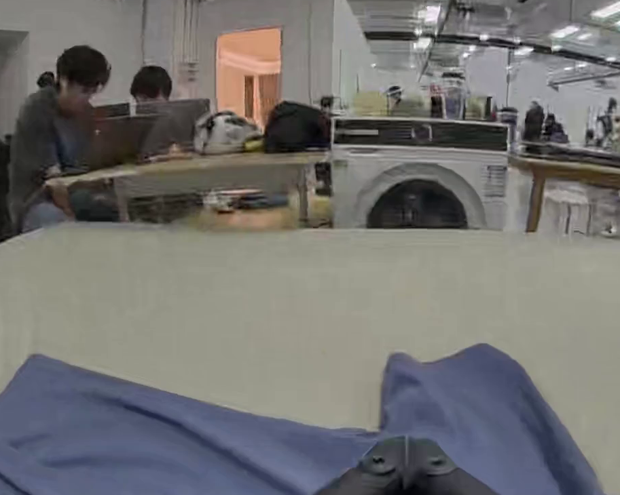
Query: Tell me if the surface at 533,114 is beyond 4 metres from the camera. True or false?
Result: True.
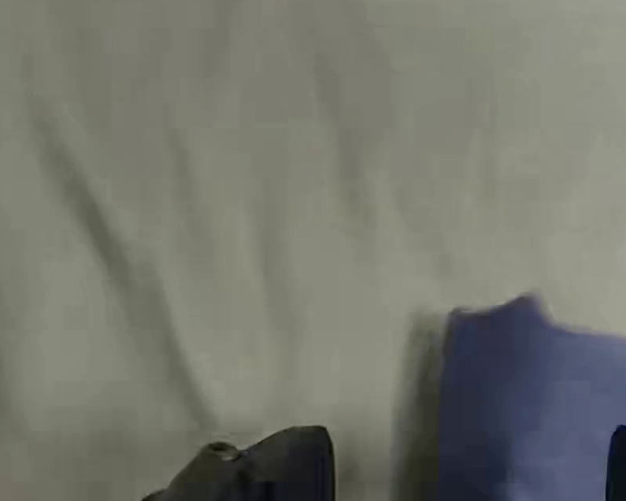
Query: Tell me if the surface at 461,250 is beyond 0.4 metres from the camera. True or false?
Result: False.
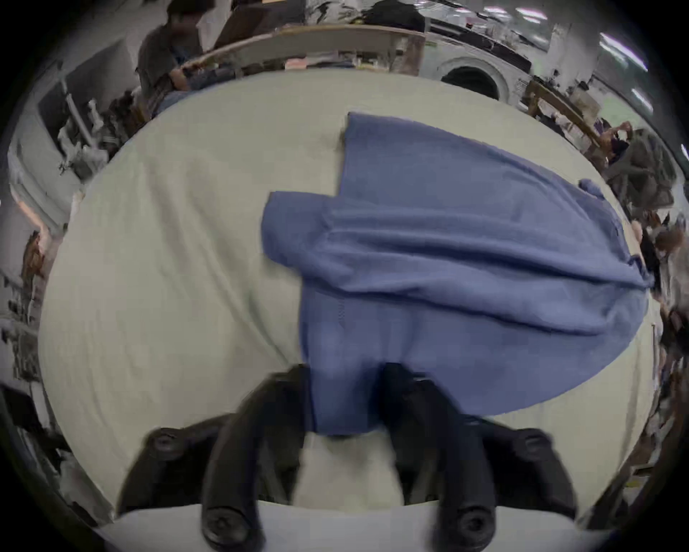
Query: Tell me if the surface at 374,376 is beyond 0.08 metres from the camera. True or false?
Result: True.
